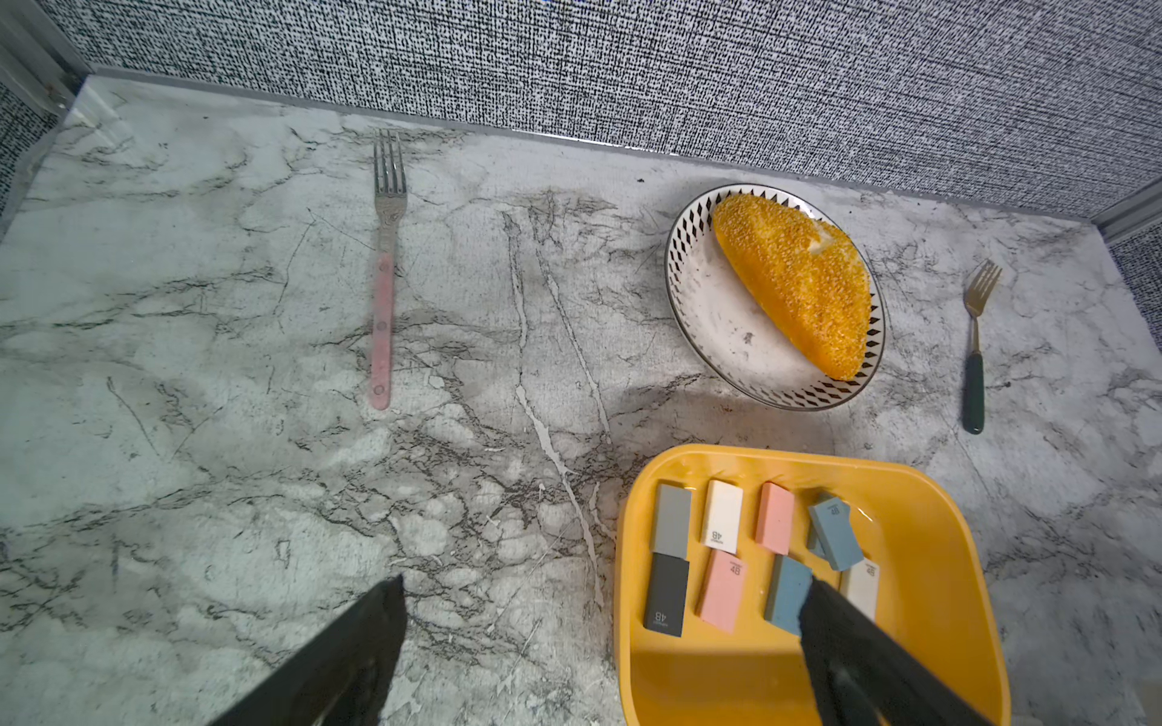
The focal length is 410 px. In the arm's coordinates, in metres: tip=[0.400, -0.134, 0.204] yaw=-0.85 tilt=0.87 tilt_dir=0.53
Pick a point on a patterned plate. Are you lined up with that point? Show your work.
Patterned plate: at (736, 339)
Going straight down, the gripper lands at: (531, 563)
Offset right in the picture ≈ 0.166 m
Offset up in the picture ≈ 0.164 m
Picture right, in the arm's axes = (cos(yaw), sin(yaw)) = (cos(-0.85), sin(-0.85)) = (0.660, -0.751)
Picture up, in the arm's axes = (-sin(yaw), cos(yaw)) = (0.751, 0.660)
Move = offset right × picture right + offset up × picture up = 0.166 × (0.660, -0.751) + 0.164 × (0.751, 0.660) = (0.233, -0.016) m
Goal = tip + move = (0.400, -0.134) + (0.233, -0.016) = (0.633, -0.150) m
Distance to move = √(0.233² + (-0.016)²) = 0.234 m
Lined up (within 0.02 m)? 0.234 ≥ 0.02, so no
